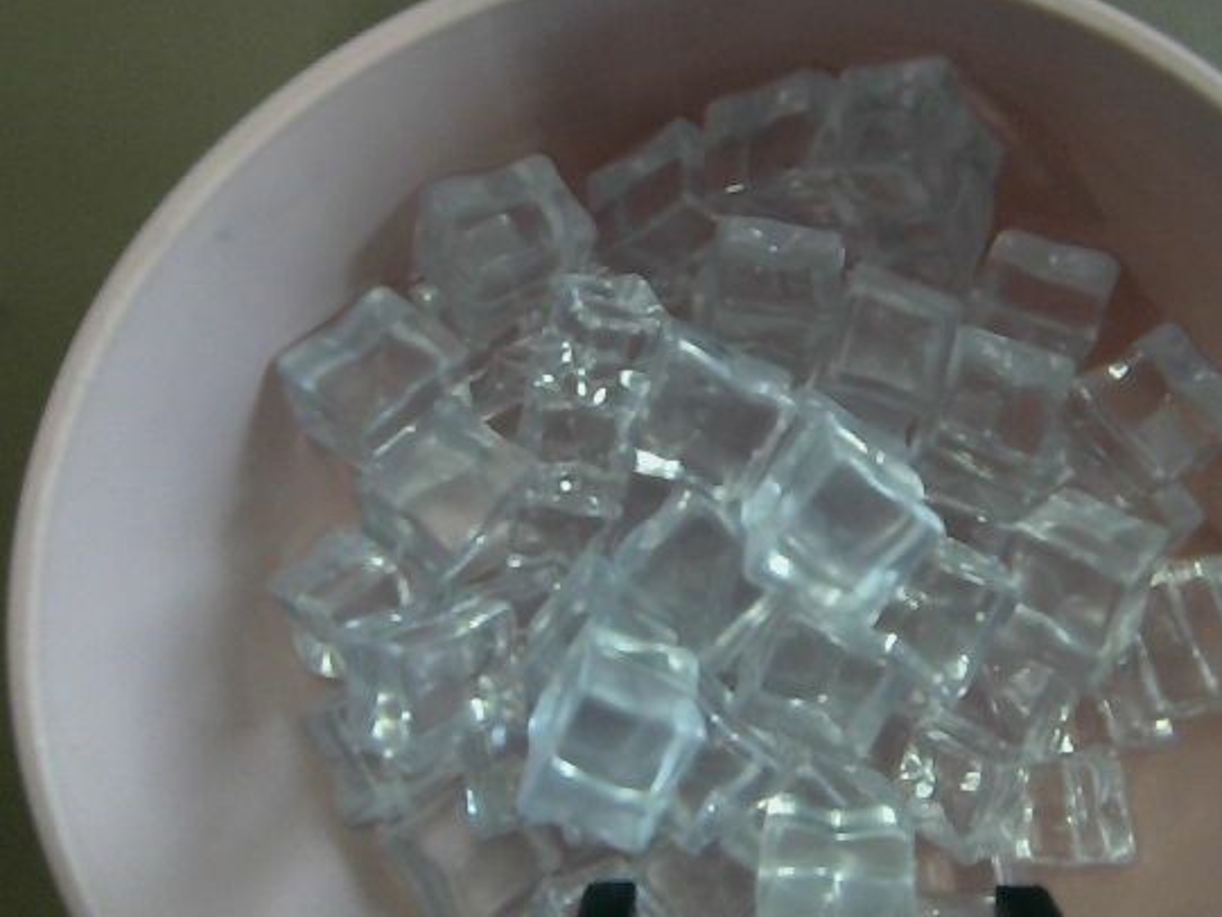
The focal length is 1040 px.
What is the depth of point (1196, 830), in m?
0.187
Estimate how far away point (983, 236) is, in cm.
17.4
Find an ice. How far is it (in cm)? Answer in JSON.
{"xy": [373, 369], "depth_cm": 18.1}
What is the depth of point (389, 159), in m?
0.156
